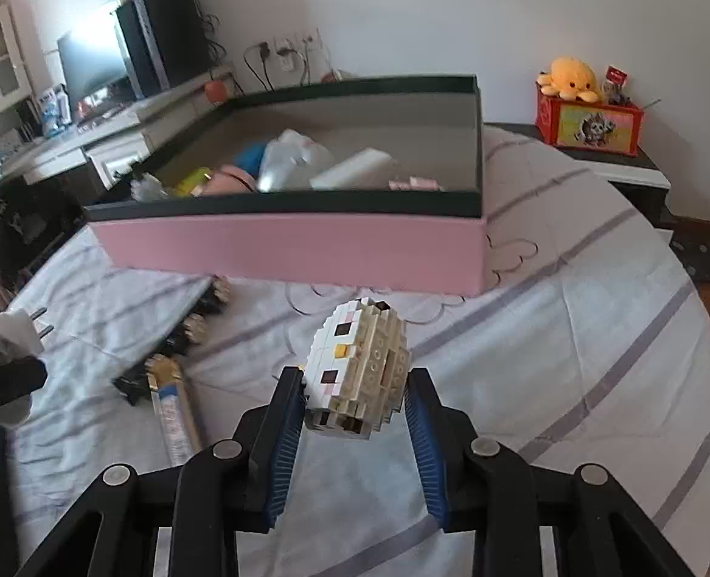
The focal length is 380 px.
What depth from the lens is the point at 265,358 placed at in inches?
6.85

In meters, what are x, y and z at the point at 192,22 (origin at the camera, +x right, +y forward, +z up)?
(-0.564, 0.973, 0.924)

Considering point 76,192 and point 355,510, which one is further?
point 76,192

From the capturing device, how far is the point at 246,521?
0.204 feet

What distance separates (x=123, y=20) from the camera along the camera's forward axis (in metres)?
0.783

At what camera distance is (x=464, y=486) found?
0.068 metres

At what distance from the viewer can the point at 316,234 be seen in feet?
0.600

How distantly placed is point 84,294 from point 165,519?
253mm

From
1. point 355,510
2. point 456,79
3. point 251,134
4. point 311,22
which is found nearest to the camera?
point 355,510

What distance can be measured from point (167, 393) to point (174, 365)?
17mm

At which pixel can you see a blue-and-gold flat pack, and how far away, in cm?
[174,405], 14.1 cm

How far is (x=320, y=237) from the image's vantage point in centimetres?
18.4

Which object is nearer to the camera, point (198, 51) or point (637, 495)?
point (637, 495)

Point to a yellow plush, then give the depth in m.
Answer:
(569, 78), 0.811 m

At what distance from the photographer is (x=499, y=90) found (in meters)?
1.062

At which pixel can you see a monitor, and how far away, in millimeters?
[92,64], 1093 millimeters

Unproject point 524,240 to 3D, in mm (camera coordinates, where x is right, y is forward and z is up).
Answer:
(100, 204, 28)

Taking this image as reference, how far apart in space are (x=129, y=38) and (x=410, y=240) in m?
1.253

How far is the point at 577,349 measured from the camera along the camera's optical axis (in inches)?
5.68

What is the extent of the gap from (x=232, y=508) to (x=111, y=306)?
0.220 metres
